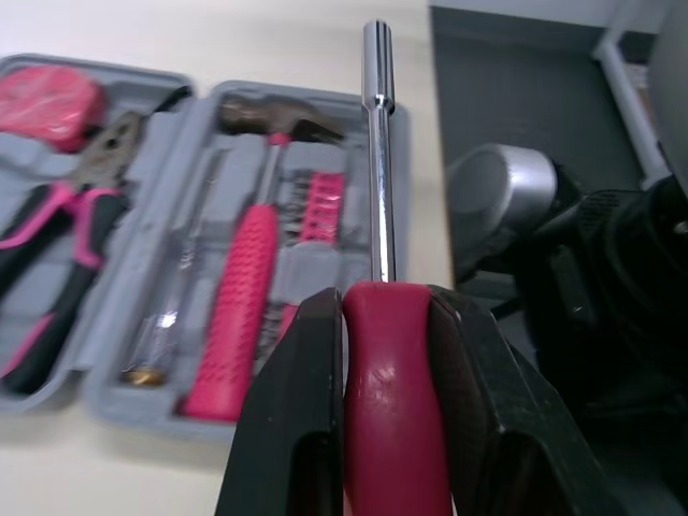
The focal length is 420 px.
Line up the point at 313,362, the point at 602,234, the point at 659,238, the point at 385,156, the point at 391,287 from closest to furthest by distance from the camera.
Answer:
the point at 313,362 → the point at 391,287 → the point at 385,156 → the point at 659,238 → the point at 602,234

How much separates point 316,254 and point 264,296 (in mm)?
31

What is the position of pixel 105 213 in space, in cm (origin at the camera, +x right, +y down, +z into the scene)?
(-11.4, -2.2, 19.9)

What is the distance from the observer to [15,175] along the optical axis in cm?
21.9

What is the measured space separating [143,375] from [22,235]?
0.303ft

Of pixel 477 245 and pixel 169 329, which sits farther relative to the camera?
pixel 477 245

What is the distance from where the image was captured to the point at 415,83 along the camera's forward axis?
301 mm

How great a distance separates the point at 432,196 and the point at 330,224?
0.234 feet

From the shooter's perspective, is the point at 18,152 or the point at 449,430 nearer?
the point at 449,430

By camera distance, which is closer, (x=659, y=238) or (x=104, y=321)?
(x=104, y=321)

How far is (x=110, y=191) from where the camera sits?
20.6 cm

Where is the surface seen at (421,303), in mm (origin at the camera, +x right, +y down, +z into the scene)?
(16, 9, 88)

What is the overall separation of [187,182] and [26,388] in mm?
111

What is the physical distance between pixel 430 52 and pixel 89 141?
0.806 feet

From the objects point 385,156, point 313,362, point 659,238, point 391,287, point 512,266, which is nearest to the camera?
point 313,362

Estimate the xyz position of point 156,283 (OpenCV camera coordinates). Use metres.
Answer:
(-0.082, 0.010, 0.181)

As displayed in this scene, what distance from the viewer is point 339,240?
0.674ft

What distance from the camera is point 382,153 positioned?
117 millimetres

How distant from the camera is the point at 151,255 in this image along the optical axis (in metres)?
0.19

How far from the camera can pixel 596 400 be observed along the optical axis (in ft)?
0.80

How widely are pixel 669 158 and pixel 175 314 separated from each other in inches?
8.96

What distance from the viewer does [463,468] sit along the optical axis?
0.07 meters

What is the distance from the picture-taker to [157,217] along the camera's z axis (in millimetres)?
200
